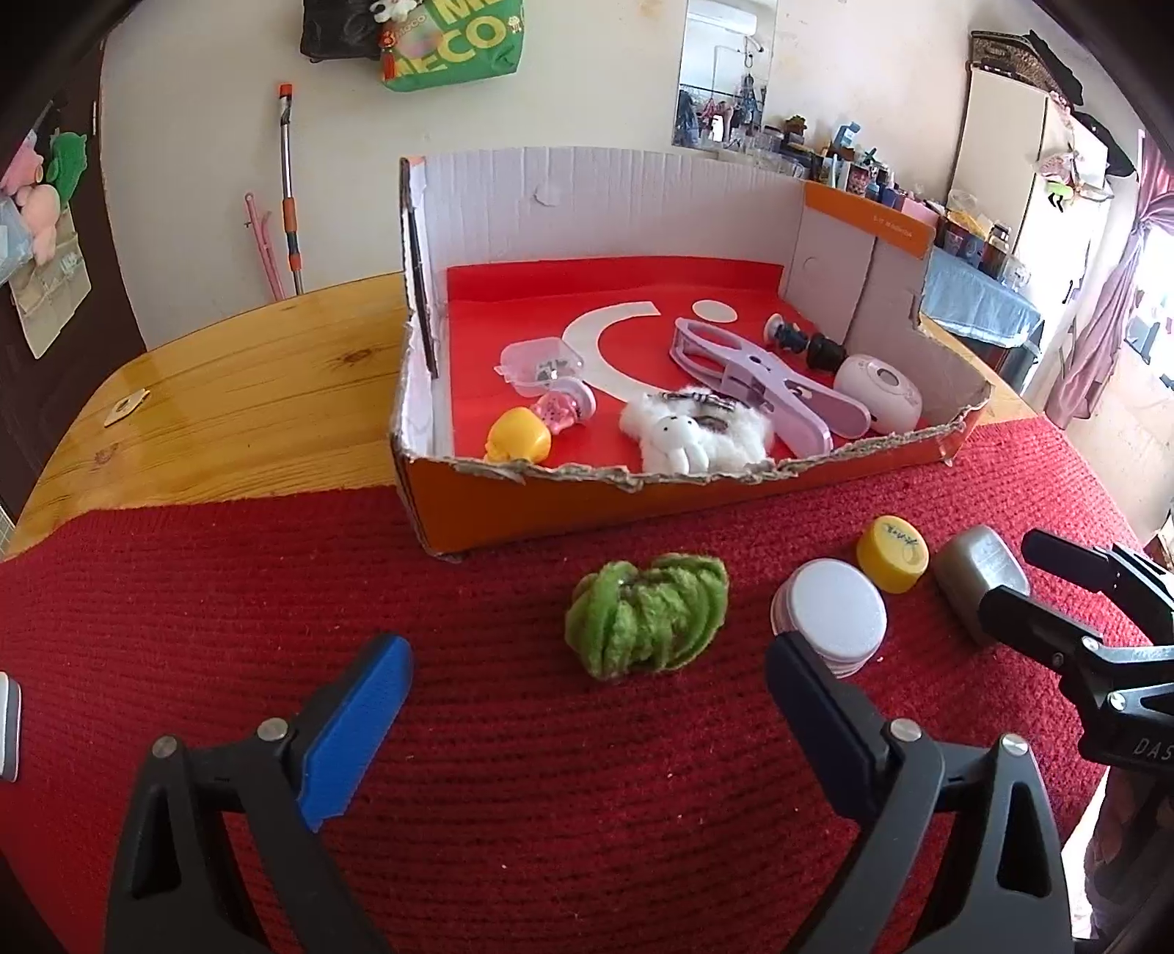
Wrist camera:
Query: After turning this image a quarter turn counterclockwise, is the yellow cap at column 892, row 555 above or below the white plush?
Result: above
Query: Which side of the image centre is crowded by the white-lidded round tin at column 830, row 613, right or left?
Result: right
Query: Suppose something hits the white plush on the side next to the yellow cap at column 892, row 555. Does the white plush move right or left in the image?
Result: left
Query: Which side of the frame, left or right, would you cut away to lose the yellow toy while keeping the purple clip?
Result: left
